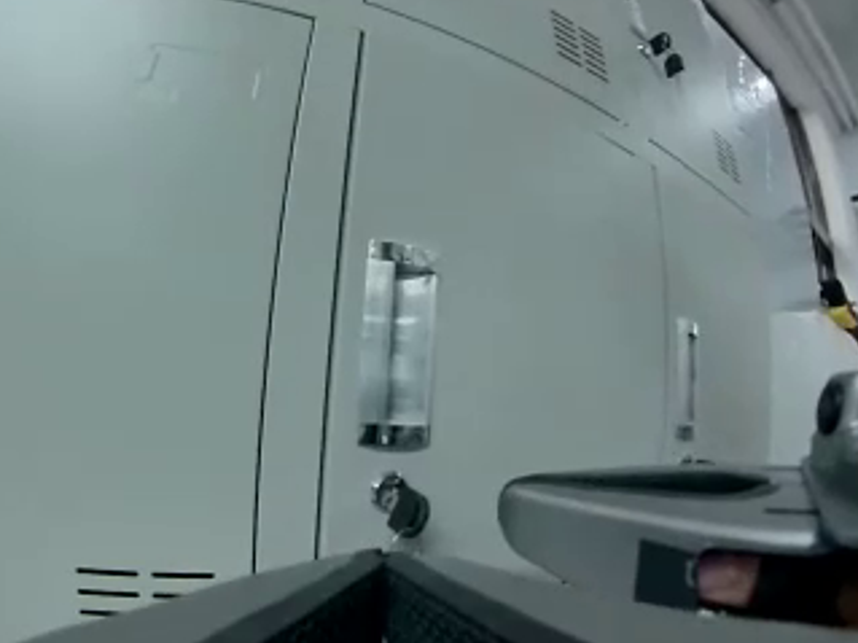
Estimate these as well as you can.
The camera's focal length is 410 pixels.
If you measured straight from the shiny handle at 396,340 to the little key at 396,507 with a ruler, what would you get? 8.7 centimeters
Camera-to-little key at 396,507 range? 19.8 centimeters
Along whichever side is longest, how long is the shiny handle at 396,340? 11.2 centimeters
